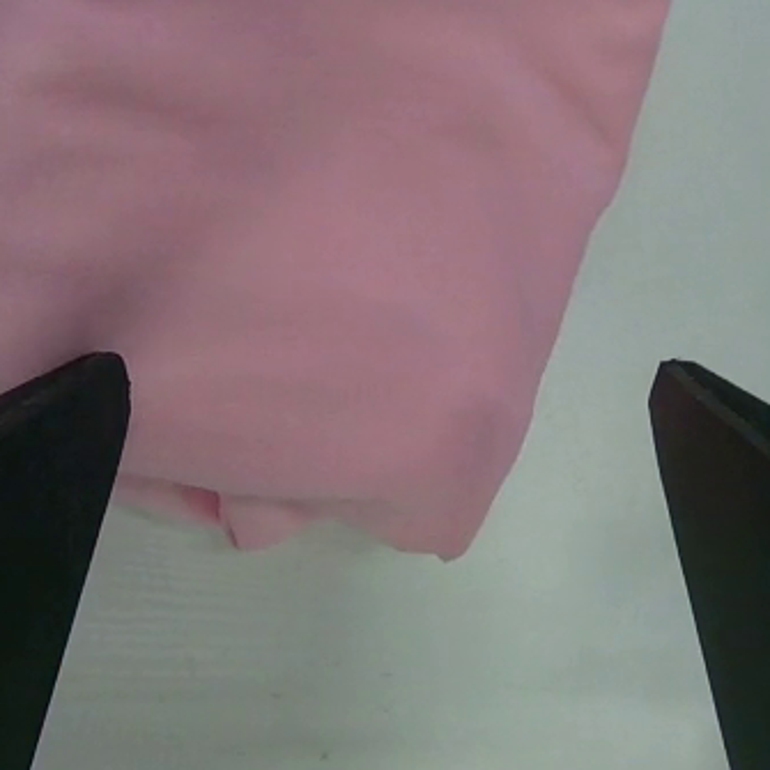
distance from fingertips to the pink cloth at (203, 44)? Give it in centimeters. Just the number.
6.3
